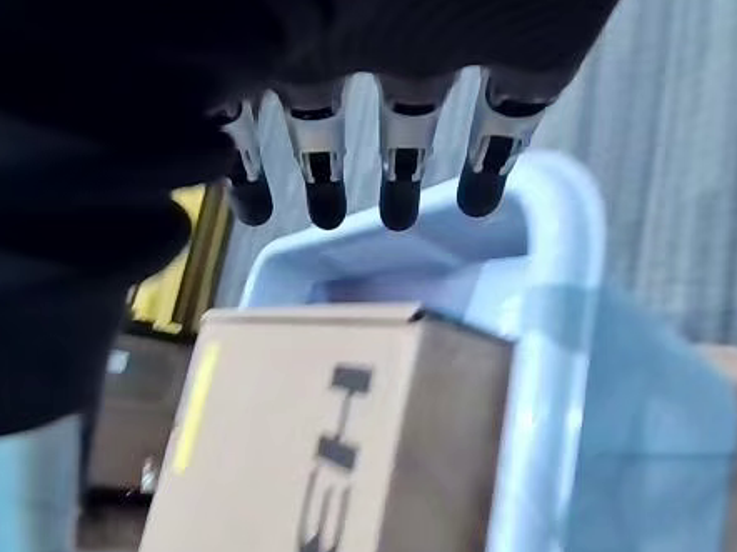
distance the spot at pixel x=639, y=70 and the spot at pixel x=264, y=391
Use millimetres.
I'd say 796 millimetres.

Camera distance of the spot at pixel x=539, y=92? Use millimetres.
Close to 98 millimetres.

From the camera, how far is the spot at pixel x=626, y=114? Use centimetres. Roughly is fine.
85 centimetres from the camera.

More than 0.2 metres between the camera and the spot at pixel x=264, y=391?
yep

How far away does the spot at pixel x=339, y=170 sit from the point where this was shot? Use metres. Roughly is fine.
0.18 metres or so.

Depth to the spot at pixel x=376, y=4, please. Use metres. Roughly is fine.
Roughly 0.07 metres from the viewpoint.

